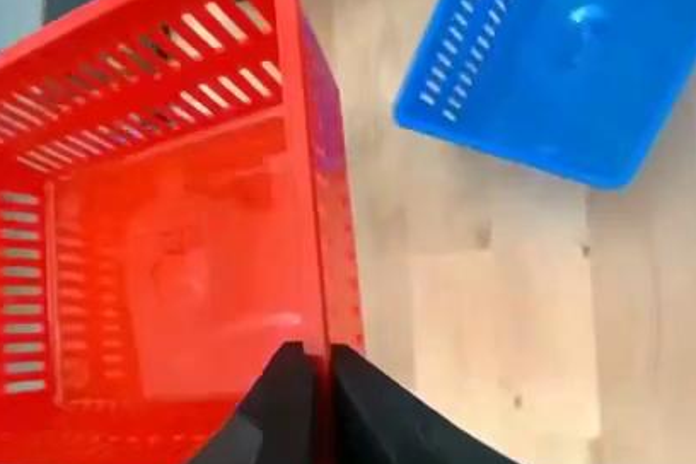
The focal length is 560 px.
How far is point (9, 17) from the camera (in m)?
2.293
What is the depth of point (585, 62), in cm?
28.2
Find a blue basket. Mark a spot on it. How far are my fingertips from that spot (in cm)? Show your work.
Where the fingertips would meet: at (318, 375), depth ≈ 11.0 cm
Blue basket: at (560, 48), depth ≈ 29.0 cm
Forward = object depth − fingertip depth = 29.0 − 11.0 = 18.0 cm
Right of the fingertips ≈ 14.5 cm
Down from the fingertips ≈ -14.1 cm
Straight-line distance = √(forward² + right² + down²) = √(18.0² + 14.5² + (-14.1)²) = 27.1 cm
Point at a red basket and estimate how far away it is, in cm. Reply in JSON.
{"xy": [116, 244], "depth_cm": 20.3}
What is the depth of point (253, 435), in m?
0.069
